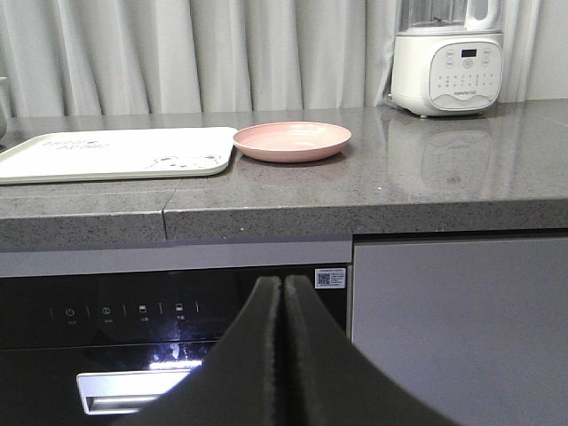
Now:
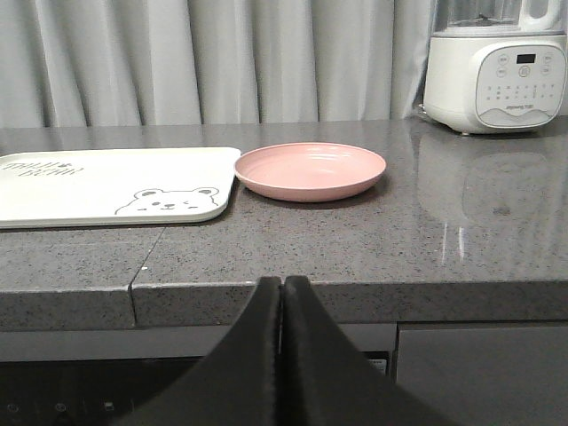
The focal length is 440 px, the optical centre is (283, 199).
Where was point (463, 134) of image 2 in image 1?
[422, 117]
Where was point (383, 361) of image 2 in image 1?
[343, 269]
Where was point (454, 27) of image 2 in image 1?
[413, 27]
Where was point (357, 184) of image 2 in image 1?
[327, 147]
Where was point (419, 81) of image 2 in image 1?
[387, 74]
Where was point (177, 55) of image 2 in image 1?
[180, 53]
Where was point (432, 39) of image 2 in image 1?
[396, 38]
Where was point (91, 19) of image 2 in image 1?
[107, 23]
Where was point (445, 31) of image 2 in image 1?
[406, 31]
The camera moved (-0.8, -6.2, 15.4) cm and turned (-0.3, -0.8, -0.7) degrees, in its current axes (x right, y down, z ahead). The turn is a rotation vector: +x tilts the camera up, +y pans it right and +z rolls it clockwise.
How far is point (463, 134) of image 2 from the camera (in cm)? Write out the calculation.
Same point in image 1: (422, 117)
Lens distortion: small
With the camera's turn undone = (422, 117) rotated by (0.3, 0.8, 0.7) degrees = (430, 116)
Parallax in x = 430 - 463 = -33 px
Pixels from centre = 430 - 283 = 147 px
Depth = (focal length * move right - pixels from centre * move ahead) / parallax = (440 * (-0.8) - 147 * 15.4) / (-33) = (-352 - 2263.8) / (-33) = -2615.8 / (-33) = 79.3 cm
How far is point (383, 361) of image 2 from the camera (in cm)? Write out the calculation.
Same point in image 1: (343, 269)
Lens distortion: small
With the camera's turn undone = (343, 269) rotated by (0.3, 0.8, 0.7) degrees = (348, 268)
Parallax in y = 268 - 361 = -93 px
Pixels from centre = 268 - 199 = 69 px
Depth = (focal length * move down - pixels from centre * move ahead) / parallax = (440 * (-6.2) - 69 * 15.4) / (-93) = (-2728 - 1062.6) / (-93) = -3790.6 / (-93) = 40.8 cm
